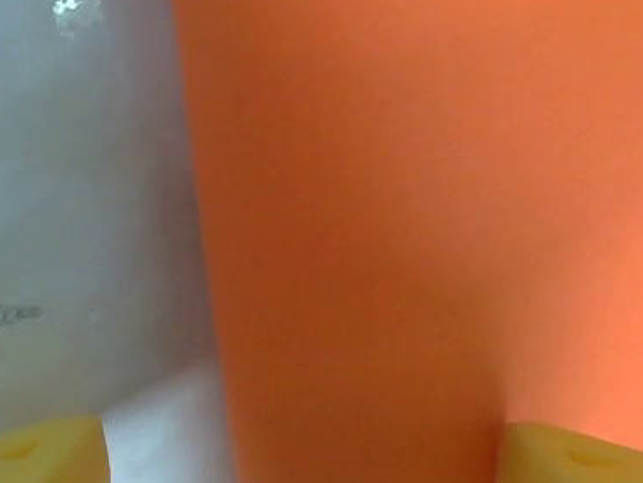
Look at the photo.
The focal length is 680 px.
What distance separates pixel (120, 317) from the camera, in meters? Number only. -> 0.100
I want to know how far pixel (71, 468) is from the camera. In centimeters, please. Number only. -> 8.1
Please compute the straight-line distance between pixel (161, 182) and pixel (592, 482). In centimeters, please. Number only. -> 6.6
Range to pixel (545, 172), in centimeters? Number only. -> 8.5
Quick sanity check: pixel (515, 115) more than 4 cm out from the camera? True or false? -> true
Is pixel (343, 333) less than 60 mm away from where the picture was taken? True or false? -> false
